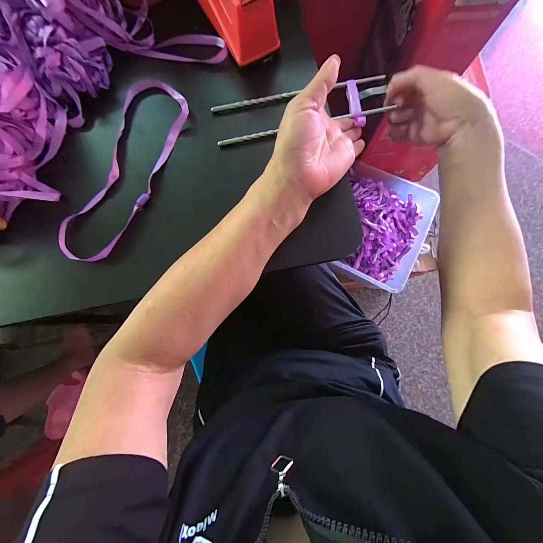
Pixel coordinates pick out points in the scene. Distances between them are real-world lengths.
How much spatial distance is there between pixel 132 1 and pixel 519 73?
187.3 cm

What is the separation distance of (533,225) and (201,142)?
1411mm

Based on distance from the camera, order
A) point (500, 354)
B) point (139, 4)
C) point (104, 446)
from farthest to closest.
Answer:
point (139, 4), point (500, 354), point (104, 446)

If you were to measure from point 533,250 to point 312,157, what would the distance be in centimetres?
135.1

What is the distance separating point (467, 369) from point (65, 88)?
571mm

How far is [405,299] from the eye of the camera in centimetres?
100.9

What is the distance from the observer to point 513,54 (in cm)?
133.4

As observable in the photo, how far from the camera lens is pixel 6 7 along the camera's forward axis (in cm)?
31.1

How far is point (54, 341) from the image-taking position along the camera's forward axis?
1.202 metres

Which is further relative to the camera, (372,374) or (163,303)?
(372,374)

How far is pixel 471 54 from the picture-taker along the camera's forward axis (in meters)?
0.411

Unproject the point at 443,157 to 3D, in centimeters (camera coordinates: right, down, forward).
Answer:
(21.9, -14.6, 32.2)

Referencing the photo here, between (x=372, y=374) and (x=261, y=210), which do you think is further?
(x=372, y=374)

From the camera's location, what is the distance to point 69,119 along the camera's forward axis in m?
0.327

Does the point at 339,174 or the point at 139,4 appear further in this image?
the point at 139,4

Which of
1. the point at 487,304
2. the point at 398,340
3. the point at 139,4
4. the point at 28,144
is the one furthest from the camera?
the point at 398,340

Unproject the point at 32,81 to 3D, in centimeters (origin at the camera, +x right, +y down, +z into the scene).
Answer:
(-29.7, -23.6, 31.4)

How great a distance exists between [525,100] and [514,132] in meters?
0.199

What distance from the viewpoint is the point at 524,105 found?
49.05 inches

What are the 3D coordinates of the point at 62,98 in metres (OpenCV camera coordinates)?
(-0.275, -0.227, 0.332)

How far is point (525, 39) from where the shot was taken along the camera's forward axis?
1.322 metres

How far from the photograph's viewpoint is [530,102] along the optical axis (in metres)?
1.241

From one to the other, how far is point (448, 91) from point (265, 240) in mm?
275
